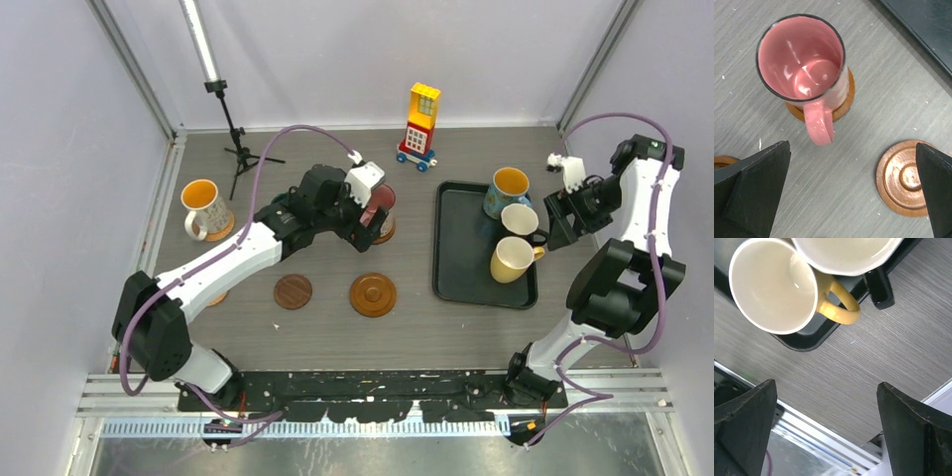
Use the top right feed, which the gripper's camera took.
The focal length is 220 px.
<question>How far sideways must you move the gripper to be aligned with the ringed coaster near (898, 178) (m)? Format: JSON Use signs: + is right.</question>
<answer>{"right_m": 0.065}</answer>
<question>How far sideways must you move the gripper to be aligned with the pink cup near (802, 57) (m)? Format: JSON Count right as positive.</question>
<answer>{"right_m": -0.069}</answer>
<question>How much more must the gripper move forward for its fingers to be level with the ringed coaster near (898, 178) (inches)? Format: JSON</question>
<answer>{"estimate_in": 2.1}</answer>
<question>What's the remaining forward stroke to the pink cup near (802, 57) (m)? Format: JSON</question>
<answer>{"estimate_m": 0.166}</answer>
